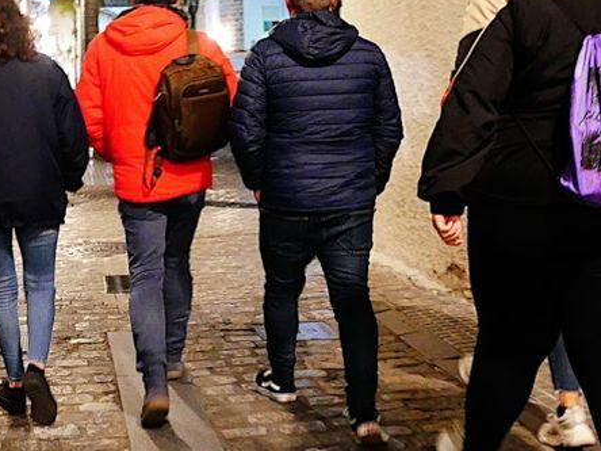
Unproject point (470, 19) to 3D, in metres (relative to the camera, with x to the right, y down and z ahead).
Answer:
(0.52, -0.64, 3.00)

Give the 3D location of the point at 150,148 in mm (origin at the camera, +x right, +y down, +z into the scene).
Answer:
(-634, -327, 3999)

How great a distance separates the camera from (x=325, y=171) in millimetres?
3871

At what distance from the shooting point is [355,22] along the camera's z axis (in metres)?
8.05

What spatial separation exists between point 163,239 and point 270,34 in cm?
101

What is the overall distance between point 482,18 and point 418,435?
1.90 m

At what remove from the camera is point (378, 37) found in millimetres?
7600

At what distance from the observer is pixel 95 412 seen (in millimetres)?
4371

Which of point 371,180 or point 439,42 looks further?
point 439,42

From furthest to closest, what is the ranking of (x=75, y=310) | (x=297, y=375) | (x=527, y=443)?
(x=75, y=310) → (x=297, y=375) → (x=527, y=443)

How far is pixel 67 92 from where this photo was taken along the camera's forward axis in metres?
4.03

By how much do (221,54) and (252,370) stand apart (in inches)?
67.5

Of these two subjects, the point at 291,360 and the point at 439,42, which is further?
the point at 439,42

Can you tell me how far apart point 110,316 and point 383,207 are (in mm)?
2594

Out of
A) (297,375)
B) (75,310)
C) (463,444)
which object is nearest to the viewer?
(463,444)

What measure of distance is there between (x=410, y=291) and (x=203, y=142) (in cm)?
315

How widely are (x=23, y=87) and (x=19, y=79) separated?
38mm

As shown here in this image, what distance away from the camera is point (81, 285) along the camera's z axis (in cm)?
726

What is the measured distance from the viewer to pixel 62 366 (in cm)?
511

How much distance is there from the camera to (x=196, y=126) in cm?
396

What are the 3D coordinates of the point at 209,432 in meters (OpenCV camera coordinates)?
(-0.39, 0.88, 4.09)

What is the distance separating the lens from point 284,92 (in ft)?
12.6

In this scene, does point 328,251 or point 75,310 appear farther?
point 75,310
